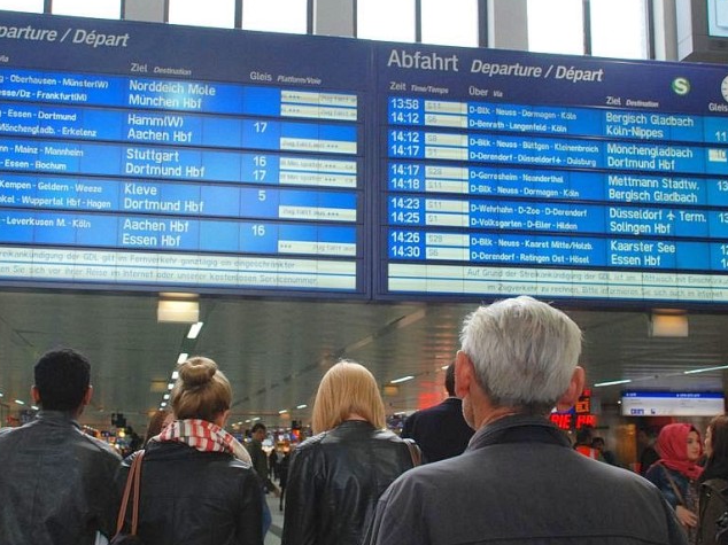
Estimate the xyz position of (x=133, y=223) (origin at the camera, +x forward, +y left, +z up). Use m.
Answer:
(5.96, 1.47, 0.32)

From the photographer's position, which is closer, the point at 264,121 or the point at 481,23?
the point at 264,121

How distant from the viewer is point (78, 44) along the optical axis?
20.4ft

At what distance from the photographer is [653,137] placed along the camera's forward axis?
690 cm

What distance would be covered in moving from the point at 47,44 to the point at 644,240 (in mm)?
4288

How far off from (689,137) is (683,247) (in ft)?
2.83

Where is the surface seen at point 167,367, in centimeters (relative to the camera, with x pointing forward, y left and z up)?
(1576, 332, -161)

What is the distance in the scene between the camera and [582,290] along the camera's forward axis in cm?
651

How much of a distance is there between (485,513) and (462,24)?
39.1ft

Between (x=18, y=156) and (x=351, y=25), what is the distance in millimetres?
6661

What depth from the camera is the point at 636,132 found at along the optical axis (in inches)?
271

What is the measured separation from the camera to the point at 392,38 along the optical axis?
41.0 ft

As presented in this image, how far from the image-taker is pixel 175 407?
3472mm

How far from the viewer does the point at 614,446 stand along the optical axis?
3175 cm

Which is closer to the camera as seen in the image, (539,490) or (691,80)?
(539,490)

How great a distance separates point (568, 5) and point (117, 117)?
28.6 feet

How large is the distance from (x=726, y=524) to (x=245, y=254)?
3.31m

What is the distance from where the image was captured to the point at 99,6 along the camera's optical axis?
11.9m

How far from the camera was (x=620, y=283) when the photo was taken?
6.57 m

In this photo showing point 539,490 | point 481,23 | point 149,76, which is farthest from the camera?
point 481,23

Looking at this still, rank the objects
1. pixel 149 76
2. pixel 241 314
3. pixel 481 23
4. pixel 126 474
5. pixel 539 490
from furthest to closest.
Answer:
1. pixel 481 23
2. pixel 241 314
3. pixel 149 76
4. pixel 126 474
5. pixel 539 490

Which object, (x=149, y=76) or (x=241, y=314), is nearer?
(x=149, y=76)

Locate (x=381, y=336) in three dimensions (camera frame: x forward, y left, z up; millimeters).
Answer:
(10709, -201, -730)
